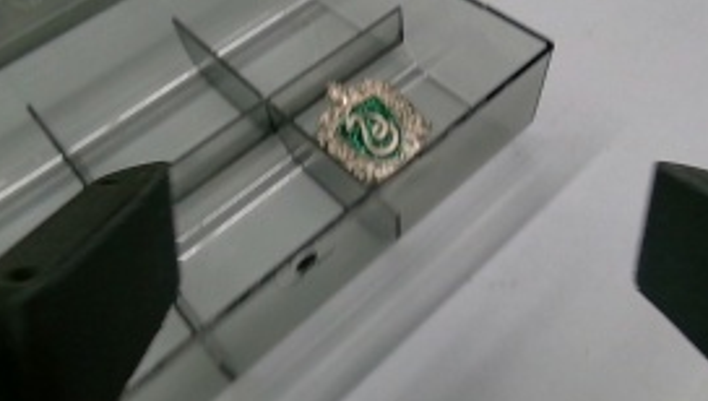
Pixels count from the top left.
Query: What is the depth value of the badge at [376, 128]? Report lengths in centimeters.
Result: about 19.2 cm
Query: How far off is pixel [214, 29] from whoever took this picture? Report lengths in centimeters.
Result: about 22.4 cm
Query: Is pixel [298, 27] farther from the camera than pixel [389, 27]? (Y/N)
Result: Y
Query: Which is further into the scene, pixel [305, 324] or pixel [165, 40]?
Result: pixel [165, 40]
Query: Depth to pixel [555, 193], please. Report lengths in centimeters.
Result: about 17.9 cm
